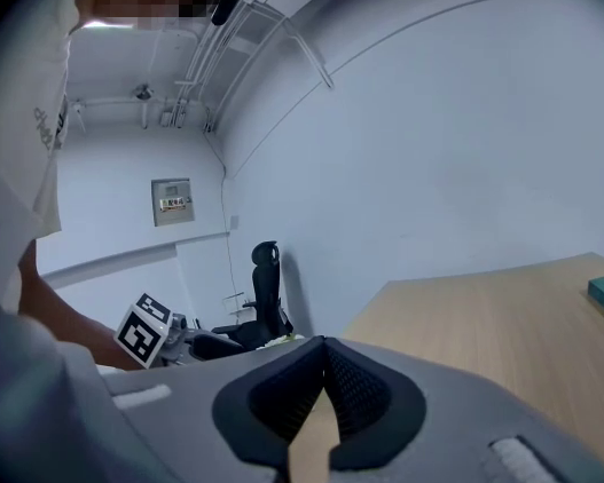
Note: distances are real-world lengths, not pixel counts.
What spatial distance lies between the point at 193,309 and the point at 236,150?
71.40 inches

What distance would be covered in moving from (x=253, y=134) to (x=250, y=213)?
0.780 metres

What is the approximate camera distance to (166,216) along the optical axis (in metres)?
1.676

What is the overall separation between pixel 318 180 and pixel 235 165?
4.087ft

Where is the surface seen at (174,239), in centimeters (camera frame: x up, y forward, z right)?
(3.9, 169.3, -137.1)

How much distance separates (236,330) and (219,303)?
0.947 meters

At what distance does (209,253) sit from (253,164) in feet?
3.606

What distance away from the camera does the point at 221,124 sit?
6.617 feet

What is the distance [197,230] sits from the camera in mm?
1863

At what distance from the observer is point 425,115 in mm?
585

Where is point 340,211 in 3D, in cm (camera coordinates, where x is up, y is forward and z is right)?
(18.5, 102.0, 23.1)

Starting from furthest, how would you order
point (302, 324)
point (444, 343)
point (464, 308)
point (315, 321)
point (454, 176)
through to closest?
point (302, 324) → point (315, 321) → point (454, 176) → point (464, 308) → point (444, 343)

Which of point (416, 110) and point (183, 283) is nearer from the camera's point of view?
point (416, 110)

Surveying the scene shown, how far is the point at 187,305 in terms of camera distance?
170.0 cm

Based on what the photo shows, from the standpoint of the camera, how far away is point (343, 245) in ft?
3.427

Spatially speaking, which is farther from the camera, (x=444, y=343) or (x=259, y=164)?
(x=259, y=164)

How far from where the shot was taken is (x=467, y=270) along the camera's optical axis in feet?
1.815

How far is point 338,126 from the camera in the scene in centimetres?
93.3

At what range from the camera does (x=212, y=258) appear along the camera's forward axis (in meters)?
1.931

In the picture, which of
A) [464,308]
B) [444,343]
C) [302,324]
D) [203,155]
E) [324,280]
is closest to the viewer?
[444,343]

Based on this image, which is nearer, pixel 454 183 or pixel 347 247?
pixel 454 183

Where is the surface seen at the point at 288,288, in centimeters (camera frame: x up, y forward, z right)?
(-43.2, 154.8, -13.0)

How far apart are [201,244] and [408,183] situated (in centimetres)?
203.7
